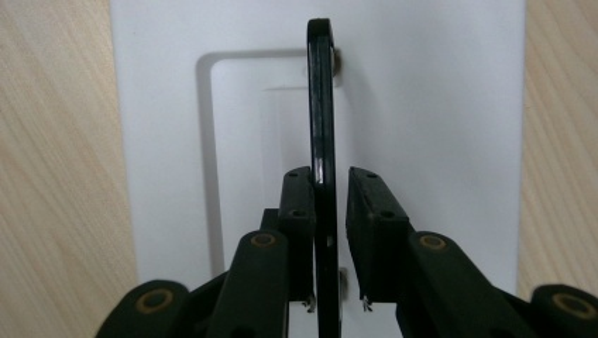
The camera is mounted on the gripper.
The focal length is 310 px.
1. Is the spot at pixel <351, 19> nearer the camera than the spot at pixel <543, 254>, or is it the reverse?
the spot at pixel <351, 19>
2. Is the lid near <425, 106> nearer the camera than the spot at pixel <380, 264>, or is it the reverse?
the spot at pixel <380, 264>
3. Is the spot at pixel <86, 61> nearer the camera than the spot at pixel <398, 223>, or is it the reverse?
the spot at pixel <398, 223>
4. how far away is the spot at pixel <488, 113> from the camera in this shot
159 mm
5. How far apart are the spot at pixel <543, 254> and the lid near <425, 106> in real space, point to point?
110 mm
6. Roughly how far is the spot at pixel <351, 19> from the spot at pixel <110, 72> in the actual scene?
119 mm
7. What is the depth value of the spot at pixel <110, 72>?
146 mm
8. What's the 3D distance the spot at pixel <380, 264> to the spot at pixel <86, 61>?
158 mm
